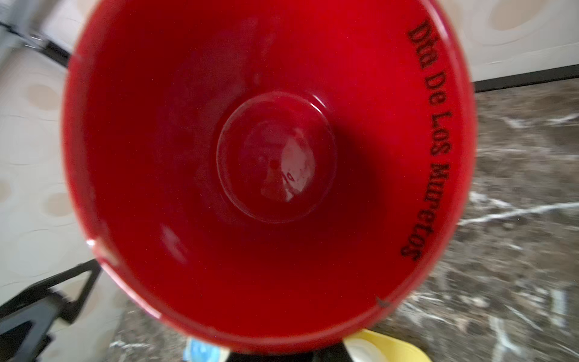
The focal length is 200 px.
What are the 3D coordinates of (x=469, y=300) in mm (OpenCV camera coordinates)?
(244, 154, 273)

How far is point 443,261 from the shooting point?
29.8 centimetres

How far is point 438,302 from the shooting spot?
28.7cm

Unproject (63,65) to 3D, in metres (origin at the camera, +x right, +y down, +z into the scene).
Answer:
(-0.577, -0.272, 0.515)

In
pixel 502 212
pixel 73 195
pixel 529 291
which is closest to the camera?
pixel 73 195

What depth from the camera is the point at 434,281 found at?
0.296 m

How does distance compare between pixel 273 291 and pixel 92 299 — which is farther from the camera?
pixel 92 299

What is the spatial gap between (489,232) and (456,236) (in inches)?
1.51

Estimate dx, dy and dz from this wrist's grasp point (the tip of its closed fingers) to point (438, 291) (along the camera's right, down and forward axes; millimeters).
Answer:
(216, 101, 196)

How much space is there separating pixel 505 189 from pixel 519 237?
0.064 m

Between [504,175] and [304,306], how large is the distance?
39.2 centimetres

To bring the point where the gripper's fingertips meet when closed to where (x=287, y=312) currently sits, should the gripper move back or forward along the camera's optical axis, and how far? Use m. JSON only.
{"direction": "back", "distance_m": 0.027}

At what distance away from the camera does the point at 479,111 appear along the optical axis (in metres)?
0.340

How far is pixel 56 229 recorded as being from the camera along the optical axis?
0.521m

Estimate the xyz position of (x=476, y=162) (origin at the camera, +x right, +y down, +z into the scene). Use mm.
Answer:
(297, -25, 319)

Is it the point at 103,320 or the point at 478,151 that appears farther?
the point at 103,320

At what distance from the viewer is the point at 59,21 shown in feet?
1.436

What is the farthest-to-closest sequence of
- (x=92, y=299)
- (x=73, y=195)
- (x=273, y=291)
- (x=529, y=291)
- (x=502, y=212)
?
(x=92, y=299), (x=502, y=212), (x=529, y=291), (x=273, y=291), (x=73, y=195)

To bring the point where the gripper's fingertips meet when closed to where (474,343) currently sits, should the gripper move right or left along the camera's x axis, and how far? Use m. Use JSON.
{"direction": "right", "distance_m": 0.239}

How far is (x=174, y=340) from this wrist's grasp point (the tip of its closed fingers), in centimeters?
55.3

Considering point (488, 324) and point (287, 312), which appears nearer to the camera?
point (287, 312)

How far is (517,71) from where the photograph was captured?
343mm

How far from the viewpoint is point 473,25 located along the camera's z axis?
30.1 centimetres

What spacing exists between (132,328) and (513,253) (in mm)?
830

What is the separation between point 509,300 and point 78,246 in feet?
2.987

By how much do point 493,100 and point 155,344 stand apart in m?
0.852

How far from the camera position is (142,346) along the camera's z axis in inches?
20.18
